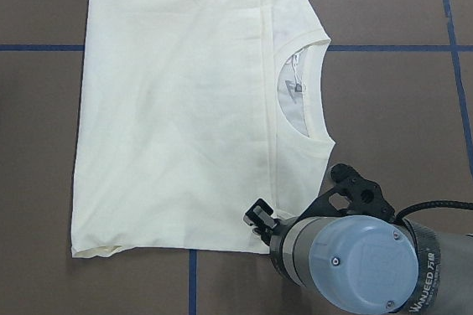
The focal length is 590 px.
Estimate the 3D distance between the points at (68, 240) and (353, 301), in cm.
45.1
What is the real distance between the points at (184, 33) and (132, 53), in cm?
8.6
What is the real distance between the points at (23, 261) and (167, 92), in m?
0.307
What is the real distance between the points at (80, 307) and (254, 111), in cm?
35.9
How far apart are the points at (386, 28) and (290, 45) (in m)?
0.157
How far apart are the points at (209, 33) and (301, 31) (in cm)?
14.2
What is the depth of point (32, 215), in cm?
80.6
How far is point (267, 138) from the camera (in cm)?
84.2
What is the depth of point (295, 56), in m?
0.891
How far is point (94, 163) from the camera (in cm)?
81.1
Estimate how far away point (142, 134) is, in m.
0.838
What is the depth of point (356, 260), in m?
0.456
